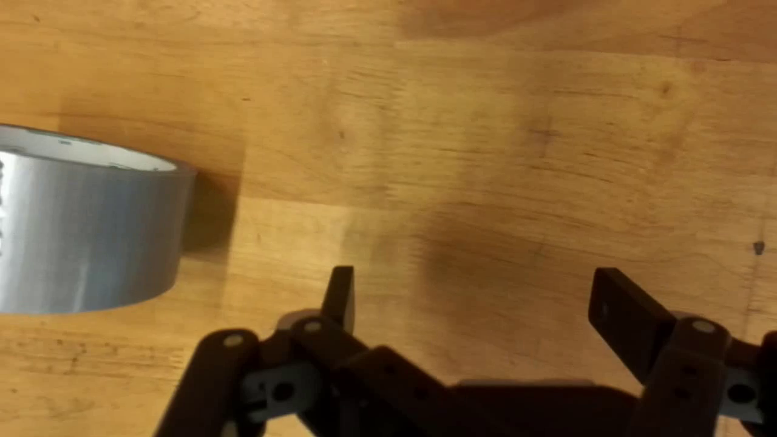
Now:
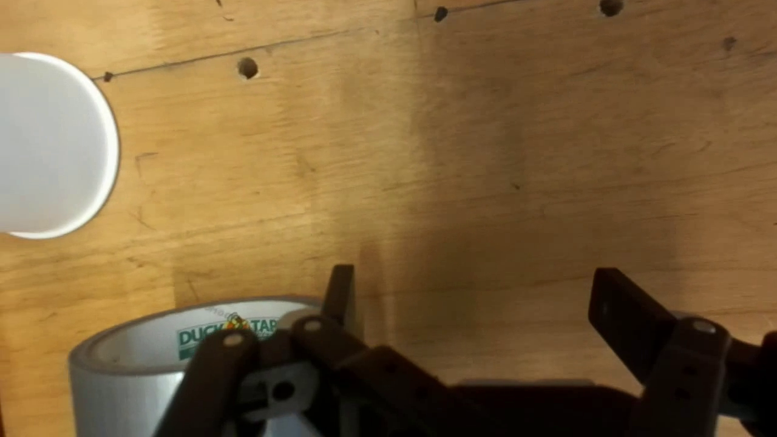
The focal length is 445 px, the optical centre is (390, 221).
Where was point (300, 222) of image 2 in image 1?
out of view
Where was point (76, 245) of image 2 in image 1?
out of view
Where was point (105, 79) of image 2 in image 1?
out of view
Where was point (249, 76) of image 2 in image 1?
out of view
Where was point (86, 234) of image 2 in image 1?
out of view
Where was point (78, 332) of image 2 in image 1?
out of view
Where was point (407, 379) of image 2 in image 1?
on the gripper
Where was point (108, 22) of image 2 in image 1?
out of view
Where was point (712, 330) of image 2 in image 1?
on the gripper
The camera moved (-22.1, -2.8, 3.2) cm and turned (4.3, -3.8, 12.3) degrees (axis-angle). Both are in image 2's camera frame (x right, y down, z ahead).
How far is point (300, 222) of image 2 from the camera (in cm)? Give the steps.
In image 1: out of view, so can't triangulate
Estimated depth ≈ 20.7 cm
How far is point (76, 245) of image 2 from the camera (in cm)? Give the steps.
In image 1: out of view, so can't triangulate
Estimated depth ≈ 22.2 cm
